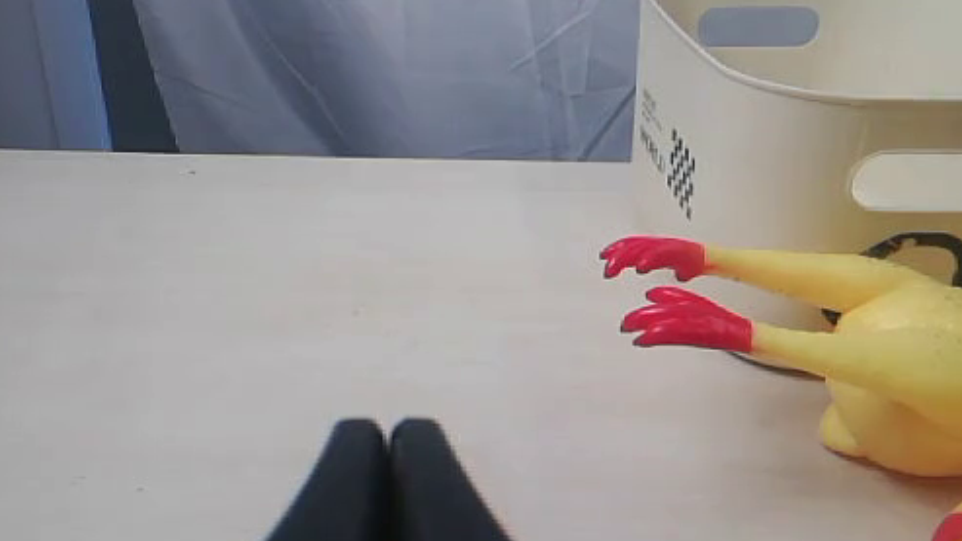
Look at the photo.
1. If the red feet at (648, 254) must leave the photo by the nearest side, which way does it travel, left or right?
right
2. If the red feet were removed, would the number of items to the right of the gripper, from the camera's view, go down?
yes
